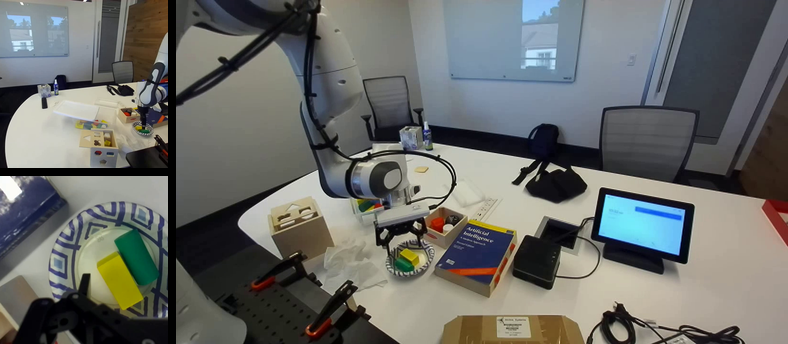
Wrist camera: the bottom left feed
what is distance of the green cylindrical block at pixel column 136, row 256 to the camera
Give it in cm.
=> about 19cm
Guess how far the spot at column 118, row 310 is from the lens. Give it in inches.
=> about 9in
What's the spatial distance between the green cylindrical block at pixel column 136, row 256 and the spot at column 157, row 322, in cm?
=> about 11cm
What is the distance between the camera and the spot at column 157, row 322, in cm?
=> about 9cm
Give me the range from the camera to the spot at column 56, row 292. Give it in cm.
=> about 19cm
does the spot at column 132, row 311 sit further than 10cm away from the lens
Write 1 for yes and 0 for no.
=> 1
